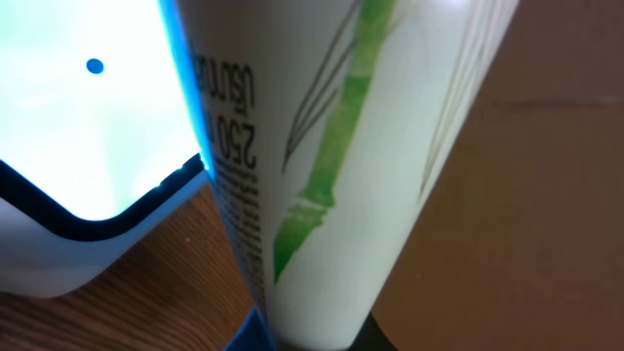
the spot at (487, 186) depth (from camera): 7.9 in
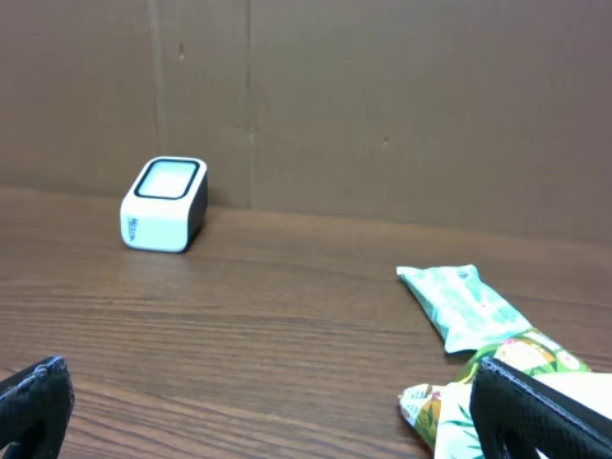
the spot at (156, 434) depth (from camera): 11.0 in
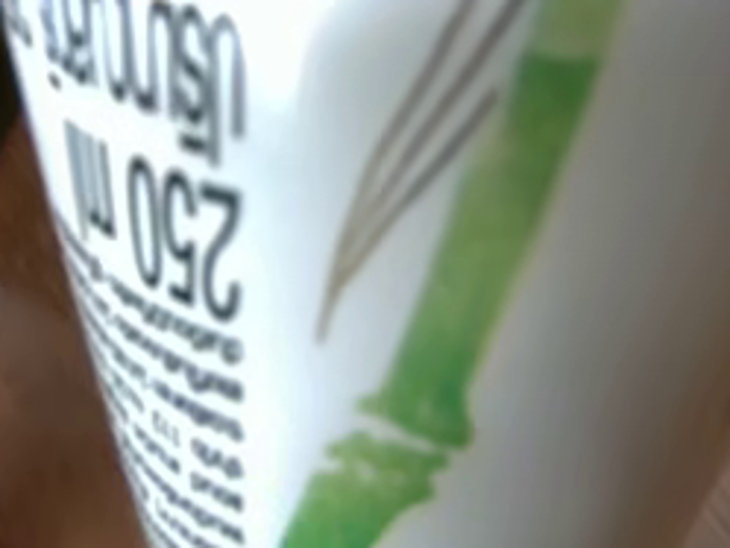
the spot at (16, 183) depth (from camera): 21.0 in
